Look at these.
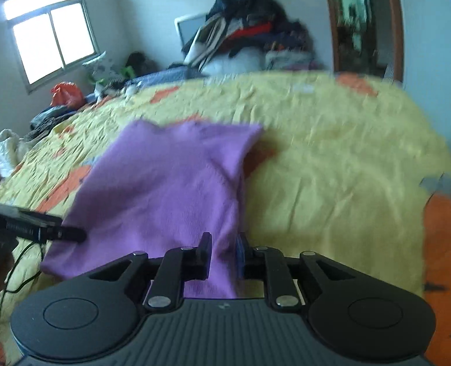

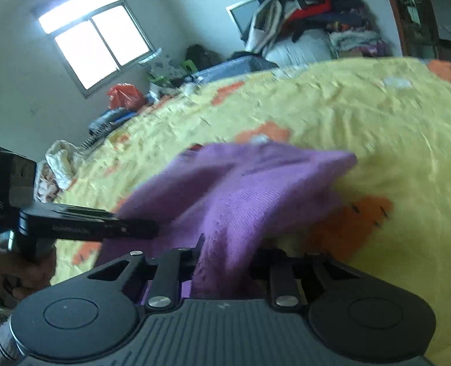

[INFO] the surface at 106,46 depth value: 193.3 cm
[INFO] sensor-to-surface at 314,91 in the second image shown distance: 35.0 cm
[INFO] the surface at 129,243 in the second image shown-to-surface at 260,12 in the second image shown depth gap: 114.5 cm
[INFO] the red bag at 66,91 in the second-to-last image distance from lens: 131.0 cm
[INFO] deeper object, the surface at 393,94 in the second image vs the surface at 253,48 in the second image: the surface at 253,48 in the second image
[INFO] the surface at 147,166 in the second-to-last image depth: 26.9 cm
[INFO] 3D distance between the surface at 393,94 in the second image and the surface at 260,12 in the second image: 164.7 cm
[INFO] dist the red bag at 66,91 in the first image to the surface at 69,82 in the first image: 10.0 cm
